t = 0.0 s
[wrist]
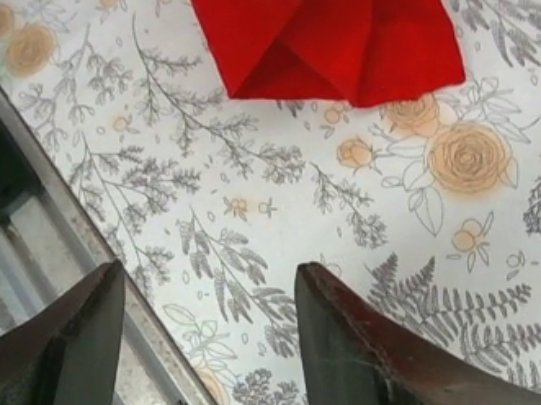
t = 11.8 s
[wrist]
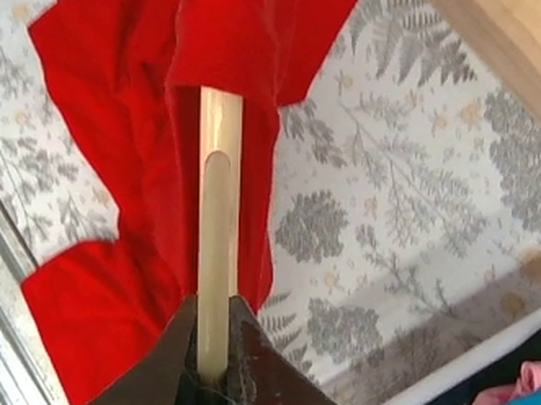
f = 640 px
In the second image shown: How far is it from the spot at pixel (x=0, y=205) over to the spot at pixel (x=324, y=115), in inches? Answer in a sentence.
The spot at pixel (x=0, y=205) and the spot at pixel (x=324, y=115) are 11 in apart.
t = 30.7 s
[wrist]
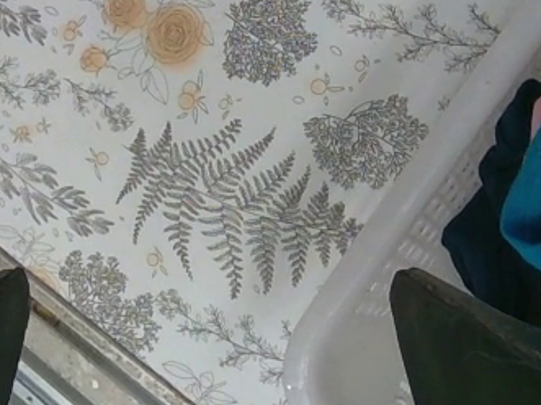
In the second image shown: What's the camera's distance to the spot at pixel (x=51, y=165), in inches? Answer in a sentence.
The spot at pixel (x=51, y=165) appears at a camera distance of 21 in.
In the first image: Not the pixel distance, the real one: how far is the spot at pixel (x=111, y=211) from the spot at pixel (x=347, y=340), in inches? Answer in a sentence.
Between the spot at pixel (x=111, y=211) and the spot at pixel (x=347, y=340), the distance is 12 in.
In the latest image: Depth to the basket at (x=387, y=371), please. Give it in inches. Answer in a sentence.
Seen from the camera, the basket at (x=387, y=371) lies at a depth of 12 in.
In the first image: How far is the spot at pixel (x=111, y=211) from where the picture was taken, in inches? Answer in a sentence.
Relative to the camera, the spot at pixel (x=111, y=211) sits at a depth of 15 in.
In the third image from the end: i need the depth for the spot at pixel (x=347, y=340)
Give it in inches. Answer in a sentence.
In camera coordinates, the spot at pixel (x=347, y=340) has a depth of 4 in.
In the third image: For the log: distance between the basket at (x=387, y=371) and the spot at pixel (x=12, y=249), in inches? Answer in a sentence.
A string stretched from the basket at (x=387, y=371) to the spot at pixel (x=12, y=249) would measure 10 in.
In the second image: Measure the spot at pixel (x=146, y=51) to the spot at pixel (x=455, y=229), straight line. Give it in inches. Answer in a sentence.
The vector from the spot at pixel (x=146, y=51) to the spot at pixel (x=455, y=229) has a length of 12 in.
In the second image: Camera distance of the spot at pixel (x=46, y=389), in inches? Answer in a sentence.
The distance between the lens and the spot at pixel (x=46, y=389) is 20 in.
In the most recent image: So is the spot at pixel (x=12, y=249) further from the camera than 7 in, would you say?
yes
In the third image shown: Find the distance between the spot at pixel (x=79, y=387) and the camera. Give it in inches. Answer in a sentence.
In camera coordinates, the spot at pixel (x=79, y=387) has a depth of 16 in.
